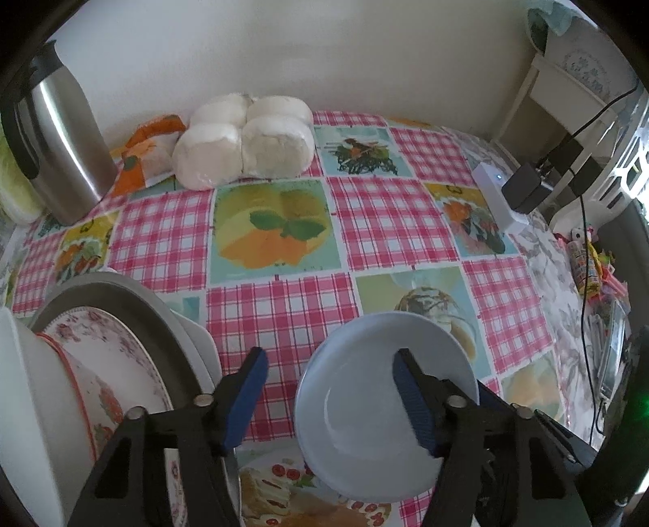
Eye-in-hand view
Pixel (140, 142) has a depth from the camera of 0.210 meters.
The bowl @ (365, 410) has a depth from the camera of 0.158 meters.
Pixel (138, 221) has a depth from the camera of 0.207 meters.
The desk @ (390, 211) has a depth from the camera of 0.250 meters.
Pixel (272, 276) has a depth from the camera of 0.204 meters.
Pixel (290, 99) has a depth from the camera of 0.219 meters.
